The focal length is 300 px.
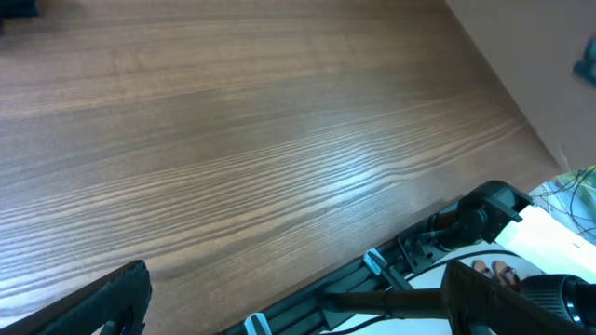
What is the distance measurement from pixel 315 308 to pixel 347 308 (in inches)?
2.20

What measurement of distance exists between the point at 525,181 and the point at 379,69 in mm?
443

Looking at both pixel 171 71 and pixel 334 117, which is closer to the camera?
pixel 171 71

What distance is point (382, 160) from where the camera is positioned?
581 mm

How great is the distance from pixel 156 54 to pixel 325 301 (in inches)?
18.41

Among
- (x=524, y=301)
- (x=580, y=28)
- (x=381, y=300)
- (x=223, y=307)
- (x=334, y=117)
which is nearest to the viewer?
(x=524, y=301)

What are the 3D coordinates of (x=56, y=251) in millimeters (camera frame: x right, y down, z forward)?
(-286, 97, 351)

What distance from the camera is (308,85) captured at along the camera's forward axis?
0.587 metres

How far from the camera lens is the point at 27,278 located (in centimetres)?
33.3

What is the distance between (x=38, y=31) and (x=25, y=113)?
14.1 cm

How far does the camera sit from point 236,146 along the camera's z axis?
48.4cm

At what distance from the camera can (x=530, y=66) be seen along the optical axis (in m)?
0.786

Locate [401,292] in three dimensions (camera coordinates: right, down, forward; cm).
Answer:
(10.4, 12.6, 30.6)

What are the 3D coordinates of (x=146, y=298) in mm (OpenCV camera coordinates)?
(-48, 41, 94)

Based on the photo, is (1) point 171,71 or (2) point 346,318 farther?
(1) point 171,71

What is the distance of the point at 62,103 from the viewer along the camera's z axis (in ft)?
1.362

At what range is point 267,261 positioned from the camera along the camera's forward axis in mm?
433

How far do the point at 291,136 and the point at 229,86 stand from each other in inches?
5.44

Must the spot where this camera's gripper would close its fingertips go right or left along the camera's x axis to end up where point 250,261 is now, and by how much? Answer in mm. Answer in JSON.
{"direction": "left", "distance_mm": 69}

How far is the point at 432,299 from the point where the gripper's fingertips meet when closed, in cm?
23.2

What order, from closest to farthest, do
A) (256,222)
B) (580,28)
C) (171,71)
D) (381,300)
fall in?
(381,300) → (256,222) → (171,71) → (580,28)

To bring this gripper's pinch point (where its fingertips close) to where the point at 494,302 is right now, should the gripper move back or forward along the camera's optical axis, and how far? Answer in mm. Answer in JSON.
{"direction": "back", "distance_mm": 25}

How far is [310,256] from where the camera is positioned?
0.458 m

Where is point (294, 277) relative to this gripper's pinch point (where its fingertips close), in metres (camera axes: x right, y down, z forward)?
(-0.006, 0.124, 0.342)

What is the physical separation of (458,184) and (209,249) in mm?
512

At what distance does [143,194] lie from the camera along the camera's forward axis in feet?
1.339

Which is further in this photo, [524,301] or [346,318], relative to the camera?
[346,318]
